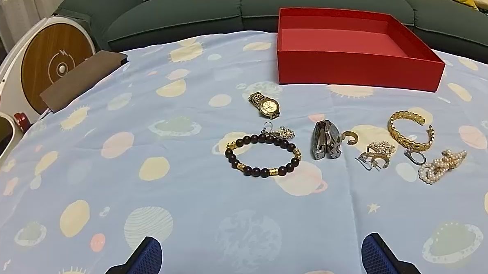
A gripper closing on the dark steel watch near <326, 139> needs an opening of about 3.1cm.
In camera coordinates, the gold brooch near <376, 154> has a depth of 23.1cm.
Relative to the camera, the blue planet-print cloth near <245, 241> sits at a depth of 18.8cm.
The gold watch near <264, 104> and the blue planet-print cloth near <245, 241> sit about 16.2cm from each other.
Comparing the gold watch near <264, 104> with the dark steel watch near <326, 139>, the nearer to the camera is the dark steel watch.
